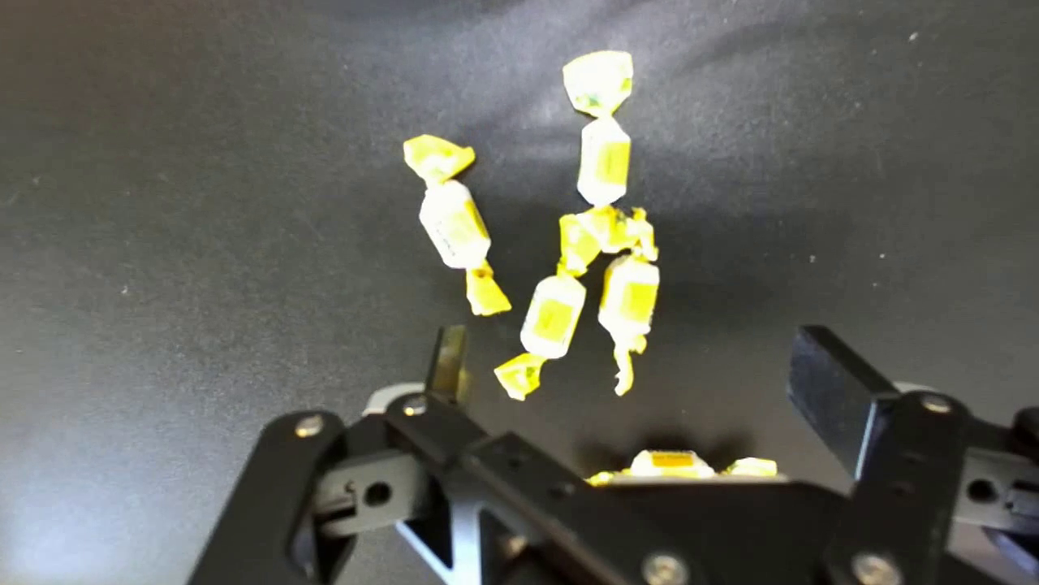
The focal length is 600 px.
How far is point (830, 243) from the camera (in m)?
0.183
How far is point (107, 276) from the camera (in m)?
0.203
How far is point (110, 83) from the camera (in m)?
0.191
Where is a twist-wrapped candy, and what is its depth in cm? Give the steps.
Pixel: (438, 159)
Opposite edges: (435, 136), (477, 315)
Size in the image = √((477 − 435)² + (315 − 136)²) = 184 px
Real size ≈ 5.5 cm
Distance = focal length × real size / size in the image = 600 × 5.5 / 184 = 17.9 cm
